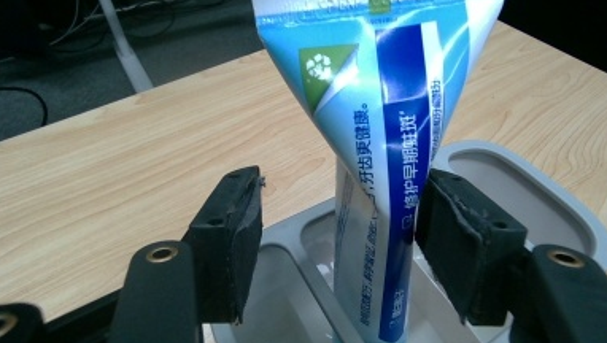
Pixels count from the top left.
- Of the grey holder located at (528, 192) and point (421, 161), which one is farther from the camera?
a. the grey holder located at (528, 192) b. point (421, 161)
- a. the grey holder located at (528, 192)
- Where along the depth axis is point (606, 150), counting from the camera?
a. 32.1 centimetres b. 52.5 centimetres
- a. 32.1 centimetres
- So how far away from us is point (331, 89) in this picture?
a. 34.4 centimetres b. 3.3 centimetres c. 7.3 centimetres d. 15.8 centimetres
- c. 7.3 centimetres
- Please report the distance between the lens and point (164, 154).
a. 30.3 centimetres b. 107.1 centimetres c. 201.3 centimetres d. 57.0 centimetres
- a. 30.3 centimetres
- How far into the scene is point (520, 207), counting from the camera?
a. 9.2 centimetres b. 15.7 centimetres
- b. 15.7 centimetres
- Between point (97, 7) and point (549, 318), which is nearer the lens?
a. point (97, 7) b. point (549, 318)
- b. point (549, 318)
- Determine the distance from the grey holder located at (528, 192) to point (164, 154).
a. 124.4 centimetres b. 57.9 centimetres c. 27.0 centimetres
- c. 27.0 centimetres
